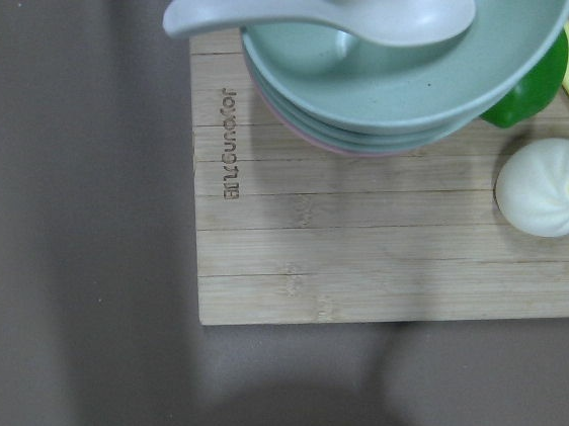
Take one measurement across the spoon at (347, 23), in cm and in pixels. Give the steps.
True size ≈ 14.9 cm
Edges: (163, 23), (470, 23)
Size in the image = 470 - 163 = 307 px
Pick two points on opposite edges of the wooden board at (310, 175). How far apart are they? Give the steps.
True size ≈ 19.9 cm
Edges: (195, 178), (498, 172)
Size in the image = sqrt((498 - 195)^2 + (178 - 172)^2) = 303 px
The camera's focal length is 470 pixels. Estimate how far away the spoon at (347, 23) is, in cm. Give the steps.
Distance from the camera = focal length * true size / size in the image = 470 * 14.9 / 307 = 22.8 cm
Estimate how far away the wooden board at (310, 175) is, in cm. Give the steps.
Distance from the camera = focal length * true size / size in the image = 470 * 19.9 / 303 = 30.9 cm
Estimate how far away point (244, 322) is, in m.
0.32
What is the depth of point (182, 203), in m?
0.32
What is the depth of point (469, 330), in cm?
32.3
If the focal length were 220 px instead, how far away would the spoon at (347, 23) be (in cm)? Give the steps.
Distance from the camera = focal length * true size / size in the image = 220 * 14.9 / 307 = 10.7 cm
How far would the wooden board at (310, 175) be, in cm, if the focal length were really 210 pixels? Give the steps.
Distance from the camera = focal length * true size / size in the image = 210 * 19.9 / 303 = 13.8 cm
